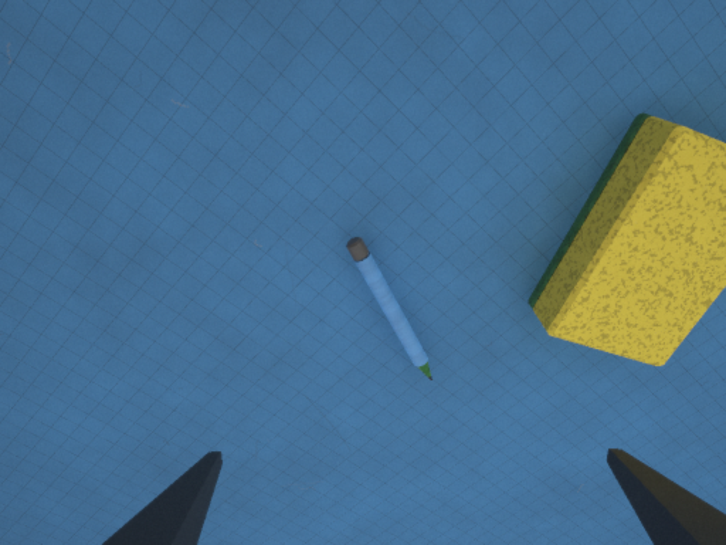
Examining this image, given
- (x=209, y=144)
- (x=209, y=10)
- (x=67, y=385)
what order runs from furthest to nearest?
(x=67, y=385)
(x=209, y=144)
(x=209, y=10)

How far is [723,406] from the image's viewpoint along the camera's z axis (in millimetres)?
275

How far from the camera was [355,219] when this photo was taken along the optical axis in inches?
8.35

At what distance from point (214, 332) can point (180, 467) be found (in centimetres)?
9.7

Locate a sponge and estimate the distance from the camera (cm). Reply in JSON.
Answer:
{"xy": [643, 247], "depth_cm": 19.3}

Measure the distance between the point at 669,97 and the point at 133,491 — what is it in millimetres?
334

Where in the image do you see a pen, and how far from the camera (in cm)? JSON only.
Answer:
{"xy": [389, 304], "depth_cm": 22.4}

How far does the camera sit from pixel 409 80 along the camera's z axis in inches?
7.34

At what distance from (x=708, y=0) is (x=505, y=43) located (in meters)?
0.07

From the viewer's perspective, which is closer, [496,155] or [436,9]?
[436,9]

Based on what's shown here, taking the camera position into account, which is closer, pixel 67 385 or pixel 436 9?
pixel 436 9

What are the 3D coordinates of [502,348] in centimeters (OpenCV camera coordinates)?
(7.1, 3.8, 24.8)

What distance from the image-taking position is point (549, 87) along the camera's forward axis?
0.623ft

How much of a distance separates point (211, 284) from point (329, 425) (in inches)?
4.03

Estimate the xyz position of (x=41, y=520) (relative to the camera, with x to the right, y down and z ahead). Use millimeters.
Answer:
(-192, 148, 293)

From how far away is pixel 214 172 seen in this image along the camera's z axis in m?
0.20

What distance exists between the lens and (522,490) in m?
0.30

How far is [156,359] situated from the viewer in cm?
24.2

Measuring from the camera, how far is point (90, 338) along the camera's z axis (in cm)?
23.4
